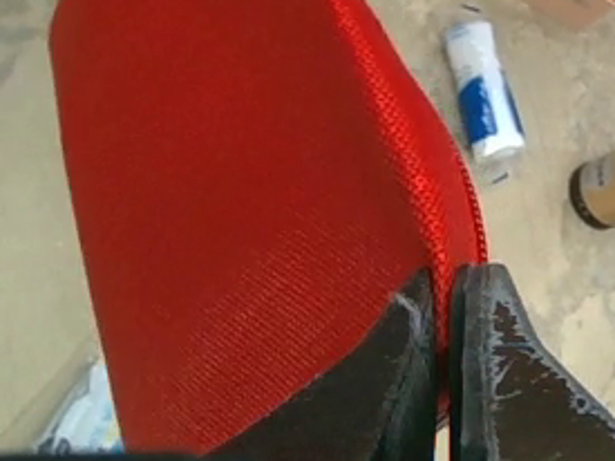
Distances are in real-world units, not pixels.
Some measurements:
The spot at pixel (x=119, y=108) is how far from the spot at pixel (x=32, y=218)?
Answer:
23.7 centimeters or so.
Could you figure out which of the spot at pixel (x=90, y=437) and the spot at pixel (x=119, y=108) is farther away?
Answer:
The spot at pixel (x=90, y=437) lies farther out.
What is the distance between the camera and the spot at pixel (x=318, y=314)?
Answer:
It's about 16.5 centimeters away.
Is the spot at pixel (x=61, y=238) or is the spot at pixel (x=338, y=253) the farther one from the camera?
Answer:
The spot at pixel (x=61, y=238) sits farther back.
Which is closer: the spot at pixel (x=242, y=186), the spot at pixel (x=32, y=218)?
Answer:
The spot at pixel (x=242, y=186), it seems.
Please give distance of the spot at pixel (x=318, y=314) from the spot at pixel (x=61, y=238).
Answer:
The distance is about 29.1 centimeters.
